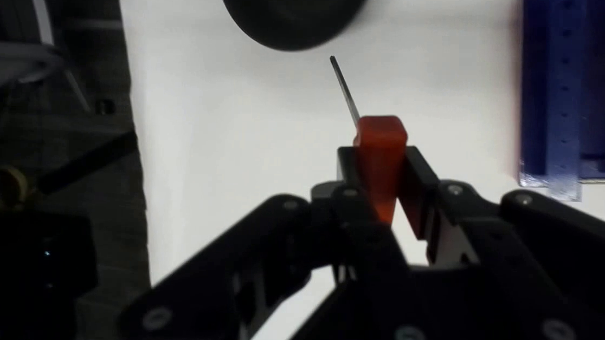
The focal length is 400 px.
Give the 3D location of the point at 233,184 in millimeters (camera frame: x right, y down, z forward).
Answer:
(-91, 20, 531)

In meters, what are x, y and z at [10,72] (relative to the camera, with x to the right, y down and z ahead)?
(-0.836, -0.280, 1.183)

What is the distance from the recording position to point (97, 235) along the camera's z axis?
1.679 metres

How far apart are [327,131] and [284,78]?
0.085 meters

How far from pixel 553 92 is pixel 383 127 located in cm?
25.6

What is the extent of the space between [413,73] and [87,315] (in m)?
1.860

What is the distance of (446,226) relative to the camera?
0.112 meters

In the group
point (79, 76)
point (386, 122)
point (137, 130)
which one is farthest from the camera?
point (79, 76)

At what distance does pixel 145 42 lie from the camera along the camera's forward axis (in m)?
0.568

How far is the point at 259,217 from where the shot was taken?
11.4 cm

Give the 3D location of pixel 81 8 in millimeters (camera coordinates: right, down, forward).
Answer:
(-846, -622, 1563)

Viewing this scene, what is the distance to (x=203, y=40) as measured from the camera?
0.529 m

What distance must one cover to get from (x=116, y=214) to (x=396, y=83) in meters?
1.481

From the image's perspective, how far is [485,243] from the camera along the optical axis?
9.2 centimetres

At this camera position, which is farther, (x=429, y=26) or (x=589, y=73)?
(x=429, y=26)

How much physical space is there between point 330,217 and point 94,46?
68.19 inches

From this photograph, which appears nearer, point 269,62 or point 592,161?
point 592,161

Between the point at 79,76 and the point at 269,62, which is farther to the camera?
the point at 79,76

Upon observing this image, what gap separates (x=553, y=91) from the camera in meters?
0.329

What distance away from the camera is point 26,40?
49.34 inches

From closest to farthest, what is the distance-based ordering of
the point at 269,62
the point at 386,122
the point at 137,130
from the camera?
the point at 386,122 → the point at 269,62 → the point at 137,130

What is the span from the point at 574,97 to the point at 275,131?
1.033 ft

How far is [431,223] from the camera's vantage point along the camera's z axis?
5.05 inches
